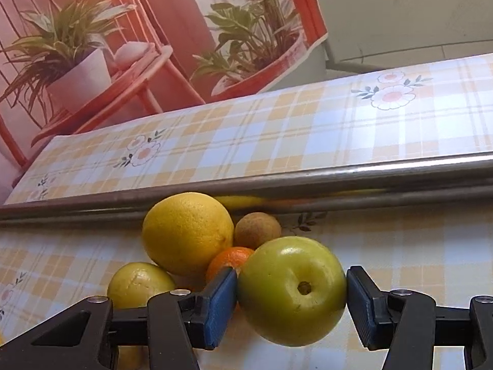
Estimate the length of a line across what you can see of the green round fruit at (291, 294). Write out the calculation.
Physical size ≈ 3.9 cm
Edges: (291, 236), (291, 345)
Size in the image = 345 − 236 = 109 px
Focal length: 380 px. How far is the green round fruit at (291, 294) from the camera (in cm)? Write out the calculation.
Distance from the camera = focal length × physical size / size in the image = 380 × 3.9 / 109 = 13.6 cm
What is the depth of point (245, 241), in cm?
23.1
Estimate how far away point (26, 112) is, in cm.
60.8
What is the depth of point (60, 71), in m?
0.63
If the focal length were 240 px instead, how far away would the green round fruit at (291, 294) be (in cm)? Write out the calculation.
Distance from the camera = focal length × physical size / size in the image = 240 × 3.9 / 109 = 8.6 cm
